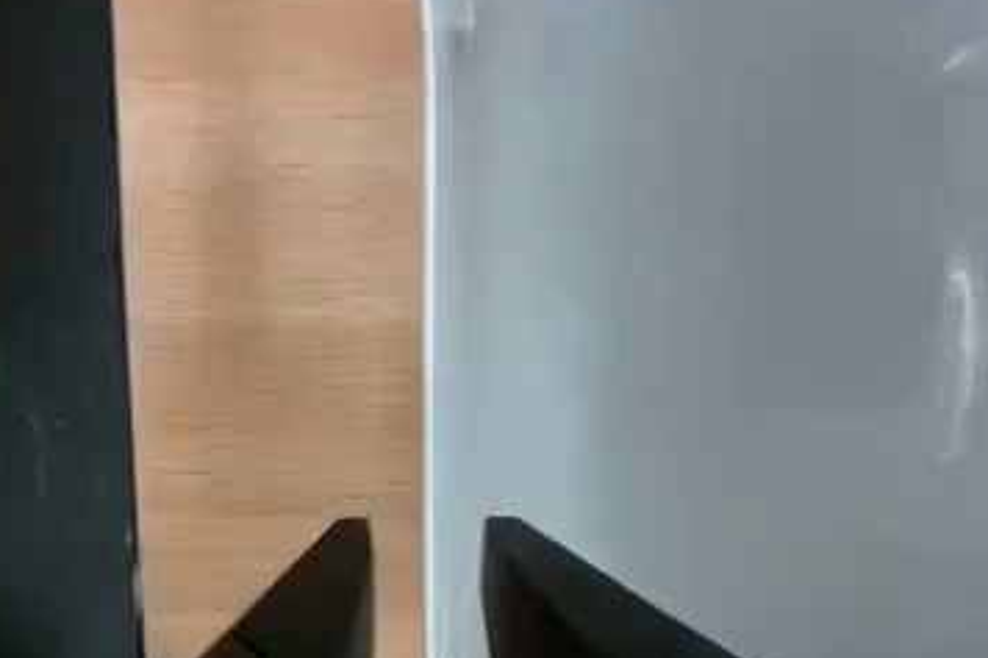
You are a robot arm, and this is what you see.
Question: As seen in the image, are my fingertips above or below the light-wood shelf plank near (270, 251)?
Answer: below

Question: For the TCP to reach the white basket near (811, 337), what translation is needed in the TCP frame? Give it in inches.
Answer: 3.1 inches to the right, 0.3 inches up, 3.2 inches forward

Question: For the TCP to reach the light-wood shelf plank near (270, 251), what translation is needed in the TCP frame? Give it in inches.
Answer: 1.2 inches to the left, 0.9 inches up, 3.6 inches forward

